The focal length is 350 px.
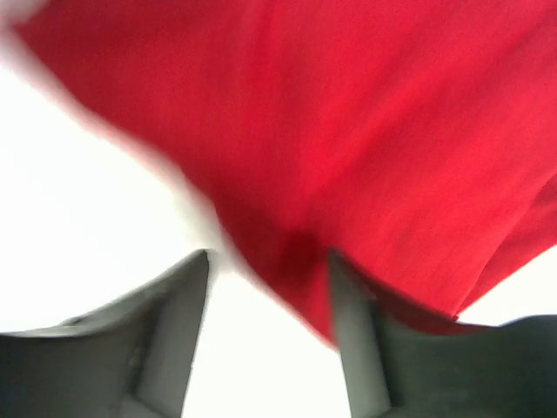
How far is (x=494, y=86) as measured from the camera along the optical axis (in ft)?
0.516

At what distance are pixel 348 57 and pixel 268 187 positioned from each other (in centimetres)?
6.2

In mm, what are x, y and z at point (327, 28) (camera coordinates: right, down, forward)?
(19, -72, 134)

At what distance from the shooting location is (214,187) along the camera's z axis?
0.147 metres

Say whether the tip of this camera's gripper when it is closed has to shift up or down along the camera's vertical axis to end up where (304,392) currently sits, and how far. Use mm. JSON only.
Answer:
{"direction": "down", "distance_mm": 85}

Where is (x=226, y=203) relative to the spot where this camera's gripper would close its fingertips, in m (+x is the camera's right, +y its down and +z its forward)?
(-0.018, -0.023, 0.002)

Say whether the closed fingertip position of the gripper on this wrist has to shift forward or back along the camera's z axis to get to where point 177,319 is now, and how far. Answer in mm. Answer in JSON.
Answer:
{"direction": "back", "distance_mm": 47}

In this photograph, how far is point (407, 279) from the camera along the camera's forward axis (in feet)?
0.577

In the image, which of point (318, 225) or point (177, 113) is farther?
point (318, 225)

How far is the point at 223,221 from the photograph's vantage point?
6.10 inches

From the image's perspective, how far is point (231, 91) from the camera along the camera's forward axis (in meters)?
0.136

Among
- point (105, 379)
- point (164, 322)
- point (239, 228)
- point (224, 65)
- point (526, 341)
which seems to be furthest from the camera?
point (239, 228)

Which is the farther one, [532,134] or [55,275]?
[532,134]

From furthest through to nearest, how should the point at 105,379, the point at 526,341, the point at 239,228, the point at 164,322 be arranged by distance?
the point at 239,228 > the point at 164,322 > the point at 105,379 > the point at 526,341

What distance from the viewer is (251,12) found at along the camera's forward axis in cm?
12.9

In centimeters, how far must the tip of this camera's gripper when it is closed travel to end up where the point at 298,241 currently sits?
1.8

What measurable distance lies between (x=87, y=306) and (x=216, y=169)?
0.086 m

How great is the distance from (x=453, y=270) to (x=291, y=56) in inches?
5.30

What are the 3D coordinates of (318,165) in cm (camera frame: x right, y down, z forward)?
(1.7, -2.0, 15.0)

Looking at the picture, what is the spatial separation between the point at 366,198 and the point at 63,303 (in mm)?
143

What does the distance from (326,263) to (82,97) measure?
0.386ft

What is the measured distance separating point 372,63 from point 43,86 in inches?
5.19

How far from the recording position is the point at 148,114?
0.132m

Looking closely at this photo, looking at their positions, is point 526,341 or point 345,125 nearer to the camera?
point 526,341

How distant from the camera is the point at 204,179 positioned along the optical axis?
145 mm

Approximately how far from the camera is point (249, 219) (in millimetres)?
154

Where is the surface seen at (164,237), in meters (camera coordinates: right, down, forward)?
(-0.053, 0.012, 0.158)
